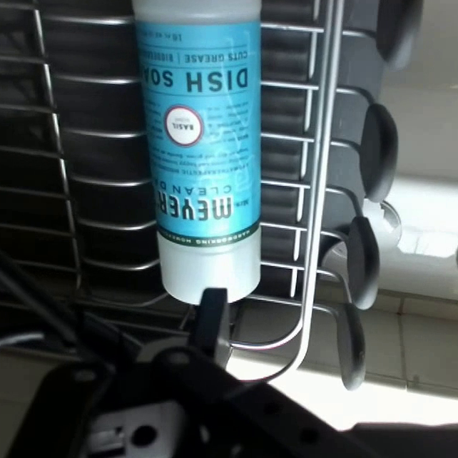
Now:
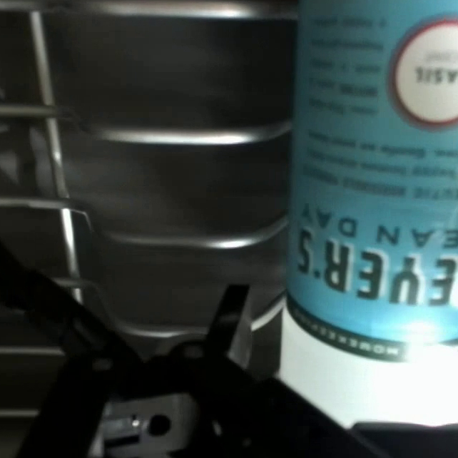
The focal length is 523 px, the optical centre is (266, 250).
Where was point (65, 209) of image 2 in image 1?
[61, 159]
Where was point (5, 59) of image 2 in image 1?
[34, 82]
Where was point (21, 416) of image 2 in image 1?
[42, 267]
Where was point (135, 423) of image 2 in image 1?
on the gripper
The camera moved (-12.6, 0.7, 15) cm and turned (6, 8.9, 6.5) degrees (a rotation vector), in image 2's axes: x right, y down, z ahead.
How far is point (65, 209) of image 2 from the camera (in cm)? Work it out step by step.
In image 1: (61, 159)
Lens distortion: small
Without the rotation = (61, 159) rotated by (-6, -8.9, -6.5) degrees = (-43, 240)
Disparity in x = -43 - 65 = -108 px
Pixels from centre = -43 - 266 = -309 px
Depth = (focal length × move right - pixels from centre × move ahead) / disparity = (523 × (-12.6) - (-309) × 15) / (-108) = (-6589.8 - (-4635)) / (-108) = -1954.8 / (-108) = 18.1 cm
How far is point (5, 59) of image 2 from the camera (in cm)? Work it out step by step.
In image 1: (34, 82)
Lens distortion: small
Without the rotation = (34, 82) rotated by (-6, -8.9, -6.5) degrees = (-79, 162)
Disparity in y = 162 - 59 = 103 px
Pixels from centre = 162 - 250 = -88 px
Depth = (focal length × move down - pixels from centre × move ahead) / disparity = (523 × 0.7 - (-88) × 15) / 103 = (366.1 - (-1320)) / 103 = 1686.1 / 103 = 16.4 cm
